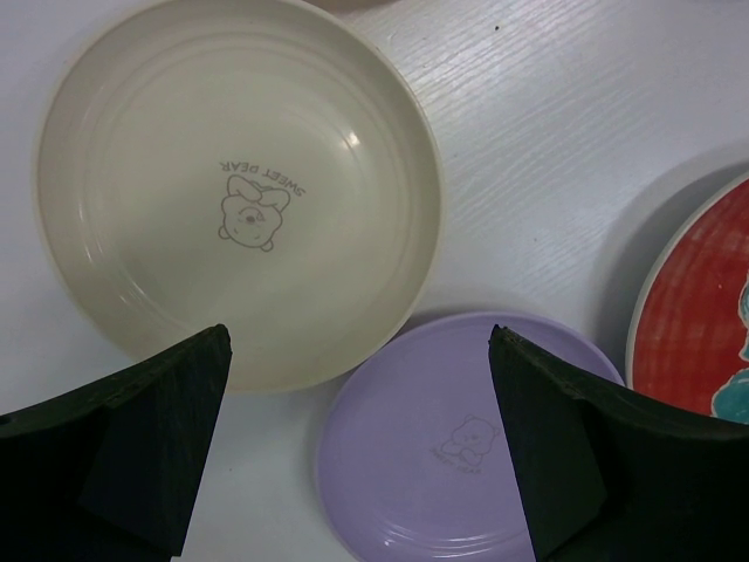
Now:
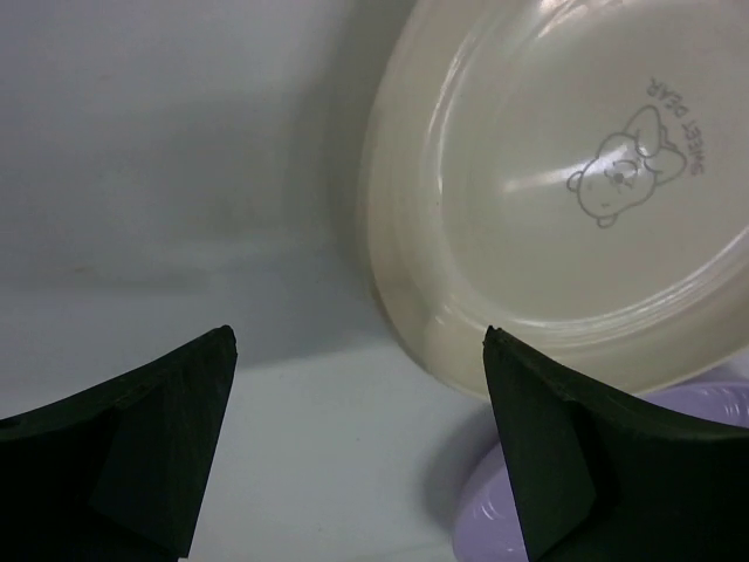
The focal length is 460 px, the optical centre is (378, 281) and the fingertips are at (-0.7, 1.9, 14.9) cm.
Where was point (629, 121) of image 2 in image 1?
[226, 188]
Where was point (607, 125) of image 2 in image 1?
[215, 196]
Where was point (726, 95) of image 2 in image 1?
[274, 149]
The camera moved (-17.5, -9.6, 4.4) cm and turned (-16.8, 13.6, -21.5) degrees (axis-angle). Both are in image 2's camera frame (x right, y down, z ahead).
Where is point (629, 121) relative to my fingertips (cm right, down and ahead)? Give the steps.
In image 1: (226, 188)
Lens distortion: small
Corrected for the turn = (226, 188) rotated by (16.8, -13.6, 21.5) degrees = (150, -74)
Parallax in x = 150 - 629 = -479 px
Pixels from centre = 150 - 378 = -228 px
Depth = (focal length * move right - pixels from centre * move ahead) / parallax = (460 * (-17.5) - (-228) * 4.4) / (-479) = (-8050 - (-1003.2)) / (-479) = -7046.8 / (-479) = 14.7 cm
Right of the camera = (x - centre x) * depth / focal length = (629 - 378) * 14.7 / 460 = 8.0 cm
Down from the camera = (y - centre y) * depth / focal length = (121 - 281) * 14.7 / 460 = -5.1 cm
Offset = (right, down, depth) - fingertips = (8.0, -5.1, 14.7) - (-0.7, 1.9, 14.9) = (8.7, -7.0, -0.2) cm
Between the fingers? no
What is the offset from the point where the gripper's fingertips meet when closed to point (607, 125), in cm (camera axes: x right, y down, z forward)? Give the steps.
In image 1: (215, 196)
Lens distortion: small
Corrected for the turn = (215, 196) rotated by (16.8, -13.6, 21.5) degrees = (132, -71)
Parallax in x = 132 - 607 = -475 px
Pixels from centre = 132 - 378 = -246 px
Depth = (focal length * move right - pixels from centre * move ahead) / parallax = (460 * (-17.5) - (-246) * 4.4) / (-475) = (-8050 - (-1082.4)) / (-475) = -6967.6 / (-475) = 14.7 cm
Right of the camera = (x - centre x) * depth / focal length = (607 - 378) * 14.7 / 460 = 7.3 cm
Down from the camera = (y - centre y) * depth / focal length = (125 - 281) * 14.7 / 460 = -5.0 cm
Offset = (right, down, depth) - fingertips = (7.3, -5.0, 14.7) - (-0.7, 1.9, 14.9) = (8.0, -6.9, -0.2) cm
Between the fingers? no
